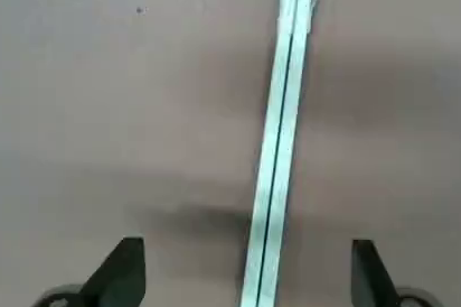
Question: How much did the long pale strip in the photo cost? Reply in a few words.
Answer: The photo can't show that.

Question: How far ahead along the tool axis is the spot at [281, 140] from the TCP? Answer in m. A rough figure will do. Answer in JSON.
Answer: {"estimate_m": 0.04}

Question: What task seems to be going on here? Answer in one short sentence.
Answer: The gripper seems to be approaching a long, pale object, perhaps to grasp it, though the exact task isn't clear.

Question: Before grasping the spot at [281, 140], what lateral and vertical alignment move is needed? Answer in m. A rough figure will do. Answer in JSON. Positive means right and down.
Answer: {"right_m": 0.01, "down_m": -0.03}

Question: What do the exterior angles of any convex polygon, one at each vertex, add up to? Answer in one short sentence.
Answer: They always add up to 360 degrees.

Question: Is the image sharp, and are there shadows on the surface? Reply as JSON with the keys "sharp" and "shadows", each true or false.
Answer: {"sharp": false, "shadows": true}

